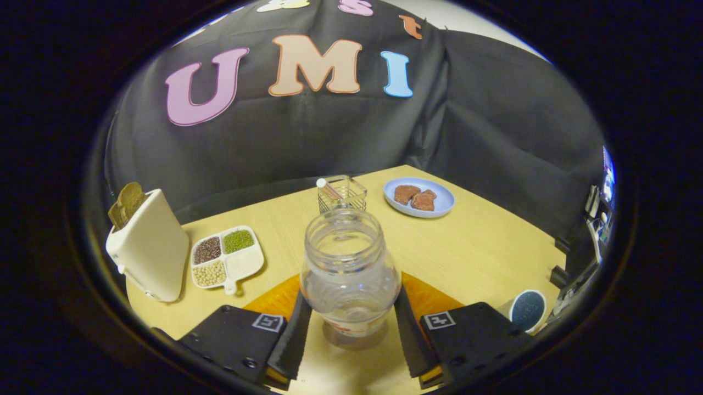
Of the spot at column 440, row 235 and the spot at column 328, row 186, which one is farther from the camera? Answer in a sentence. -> It's the spot at column 440, row 235.
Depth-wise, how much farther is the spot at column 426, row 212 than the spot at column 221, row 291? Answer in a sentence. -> My estimate is 20.5 cm.
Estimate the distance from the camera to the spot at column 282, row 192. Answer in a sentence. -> That's 55.9 cm.
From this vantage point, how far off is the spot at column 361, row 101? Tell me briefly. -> 54.1 cm or so.
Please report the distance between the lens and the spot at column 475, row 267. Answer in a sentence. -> That's 25.8 cm.
